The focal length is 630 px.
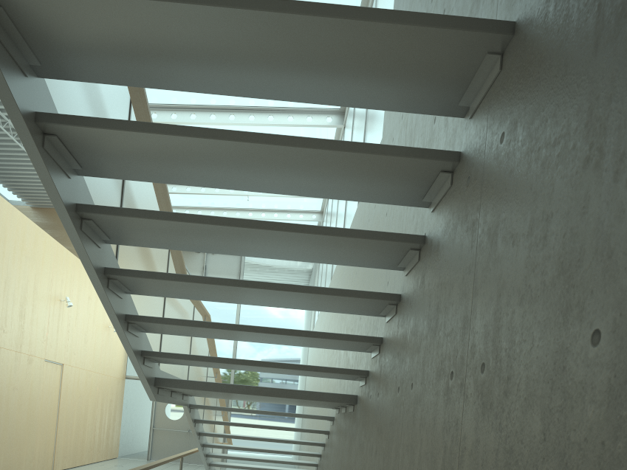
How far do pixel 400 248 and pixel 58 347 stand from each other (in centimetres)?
983

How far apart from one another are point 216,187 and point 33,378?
28.4ft

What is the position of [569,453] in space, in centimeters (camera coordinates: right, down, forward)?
(49, 41, 115)

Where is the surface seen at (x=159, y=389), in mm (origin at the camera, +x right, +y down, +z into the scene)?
(-1182, 1151, 4650)

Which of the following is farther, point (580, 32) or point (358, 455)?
point (358, 455)

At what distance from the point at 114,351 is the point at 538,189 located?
47.5 feet

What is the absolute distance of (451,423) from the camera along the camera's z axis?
6.46ft

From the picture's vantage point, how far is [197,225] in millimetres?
2836

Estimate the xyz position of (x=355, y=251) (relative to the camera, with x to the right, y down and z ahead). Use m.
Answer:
(0.20, 0.08, 3.02)

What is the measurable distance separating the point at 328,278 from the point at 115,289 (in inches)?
298

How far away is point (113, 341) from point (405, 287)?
12.9 m

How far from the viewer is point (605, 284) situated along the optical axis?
3.79ft

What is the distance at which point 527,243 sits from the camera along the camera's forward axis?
1.58 m

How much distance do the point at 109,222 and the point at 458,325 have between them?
1.65 m

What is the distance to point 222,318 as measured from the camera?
1647 centimetres

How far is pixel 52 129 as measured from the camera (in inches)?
95.4

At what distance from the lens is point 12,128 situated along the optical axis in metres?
10.2

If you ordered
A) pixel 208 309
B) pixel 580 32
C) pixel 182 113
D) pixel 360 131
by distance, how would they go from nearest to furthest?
1. pixel 580 32
2. pixel 360 131
3. pixel 182 113
4. pixel 208 309

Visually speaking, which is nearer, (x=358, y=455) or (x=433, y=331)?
(x=433, y=331)

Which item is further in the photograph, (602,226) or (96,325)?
(96,325)

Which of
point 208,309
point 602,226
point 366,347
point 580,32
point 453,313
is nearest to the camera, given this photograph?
point 602,226

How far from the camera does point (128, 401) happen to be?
15731mm

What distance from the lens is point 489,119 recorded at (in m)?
2.12
